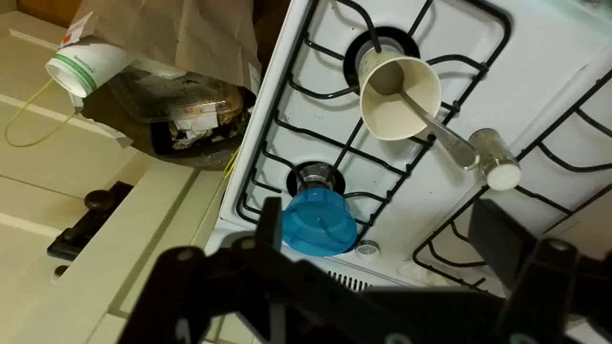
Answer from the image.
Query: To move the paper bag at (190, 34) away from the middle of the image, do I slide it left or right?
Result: left
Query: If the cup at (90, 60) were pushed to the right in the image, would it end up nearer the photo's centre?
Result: yes
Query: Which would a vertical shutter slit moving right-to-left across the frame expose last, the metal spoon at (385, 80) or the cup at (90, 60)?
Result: the cup
